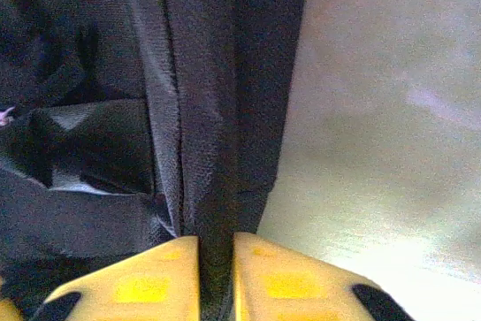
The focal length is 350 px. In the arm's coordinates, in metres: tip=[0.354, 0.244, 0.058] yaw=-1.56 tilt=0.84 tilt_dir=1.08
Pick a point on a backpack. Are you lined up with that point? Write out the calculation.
Backpack: at (216, 168)
Going straight down, the gripper lands at: (215, 250)
Gap right in the image: about 0.003 m
Gap up in the image: about 0.023 m
Image right, in the arm's axes = (cos(yaw), sin(yaw)) = (cos(-1.56), sin(-1.56)) = (0.011, -1.000)
Image up, in the arm's axes = (-sin(yaw), cos(yaw)) = (1.000, 0.011)
Move = gap right * image right + gap up * image up = 0.003 * (0.011, -1.000) + 0.023 * (1.000, 0.011) = (0.023, -0.003) m
Target = tip + move = (0.354, 0.244) + (0.023, -0.003) = (0.377, 0.241) m
Length of the move = sqrt(0.023^2 + (-0.003)^2) = 0.023 m
Lined up (within 0.02 m)? 0.023 >= 0.02, so no
